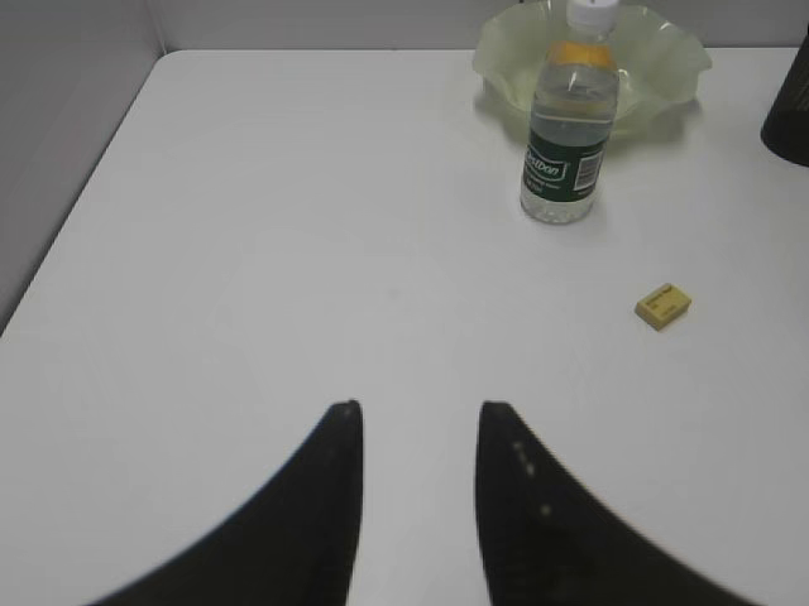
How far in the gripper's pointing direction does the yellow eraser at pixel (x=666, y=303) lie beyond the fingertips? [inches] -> roughly 11.7 in
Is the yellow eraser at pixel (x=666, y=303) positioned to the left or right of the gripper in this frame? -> right
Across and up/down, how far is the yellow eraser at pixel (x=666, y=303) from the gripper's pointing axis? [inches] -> right 7.0 in, then down 3.8 in
